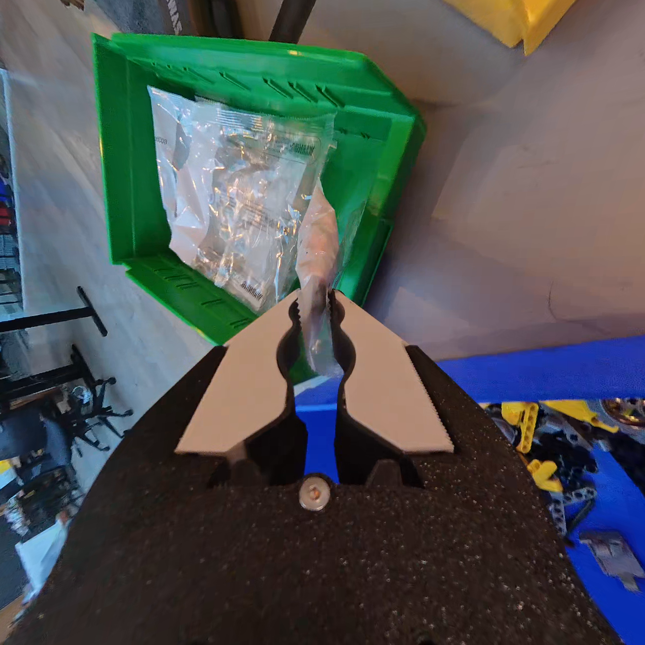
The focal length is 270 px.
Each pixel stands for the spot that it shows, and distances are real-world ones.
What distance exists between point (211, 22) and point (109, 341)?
303.1 centimetres

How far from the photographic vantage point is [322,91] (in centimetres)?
16.9

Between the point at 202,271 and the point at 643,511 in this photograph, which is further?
the point at 202,271

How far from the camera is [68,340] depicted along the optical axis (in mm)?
3272

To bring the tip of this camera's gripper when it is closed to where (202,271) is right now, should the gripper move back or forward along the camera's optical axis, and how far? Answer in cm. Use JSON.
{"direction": "forward", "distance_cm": 17.8}

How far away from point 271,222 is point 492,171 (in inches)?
7.19

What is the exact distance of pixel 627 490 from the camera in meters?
0.189

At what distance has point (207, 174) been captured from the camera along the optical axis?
28.5 centimetres

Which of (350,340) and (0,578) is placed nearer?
(350,340)

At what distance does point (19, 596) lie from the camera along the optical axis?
398.6 centimetres

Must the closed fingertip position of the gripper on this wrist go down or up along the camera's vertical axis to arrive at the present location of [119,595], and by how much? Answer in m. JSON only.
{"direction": "down", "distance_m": 0.055}

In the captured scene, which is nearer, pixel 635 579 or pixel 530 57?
pixel 530 57

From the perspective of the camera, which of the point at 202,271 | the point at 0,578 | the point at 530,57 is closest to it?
the point at 530,57

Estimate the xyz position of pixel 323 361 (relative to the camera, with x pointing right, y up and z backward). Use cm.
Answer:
(0.0, -2.1, -14.3)

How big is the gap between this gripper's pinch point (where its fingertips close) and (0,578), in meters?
7.017

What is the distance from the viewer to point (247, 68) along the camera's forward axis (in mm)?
178

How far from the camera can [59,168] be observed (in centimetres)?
219.9

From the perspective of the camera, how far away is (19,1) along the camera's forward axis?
6.128ft

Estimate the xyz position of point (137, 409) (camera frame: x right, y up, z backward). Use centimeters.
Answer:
(-175.6, -82.0, -256.5)

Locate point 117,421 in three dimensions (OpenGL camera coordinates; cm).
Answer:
(-223.5, -108.0, -294.4)

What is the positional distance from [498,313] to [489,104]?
0.471 ft

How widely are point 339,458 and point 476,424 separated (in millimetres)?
218

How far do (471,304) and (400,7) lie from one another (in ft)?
0.726

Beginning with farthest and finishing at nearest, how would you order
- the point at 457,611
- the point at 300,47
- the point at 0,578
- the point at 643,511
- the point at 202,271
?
the point at 0,578, the point at 202,271, the point at 643,511, the point at 300,47, the point at 457,611

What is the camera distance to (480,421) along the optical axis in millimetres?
71

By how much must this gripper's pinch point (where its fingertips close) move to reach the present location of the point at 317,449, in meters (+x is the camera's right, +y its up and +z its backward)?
(-0.005, -0.144, -0.122)

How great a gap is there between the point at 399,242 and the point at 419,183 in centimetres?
4.6
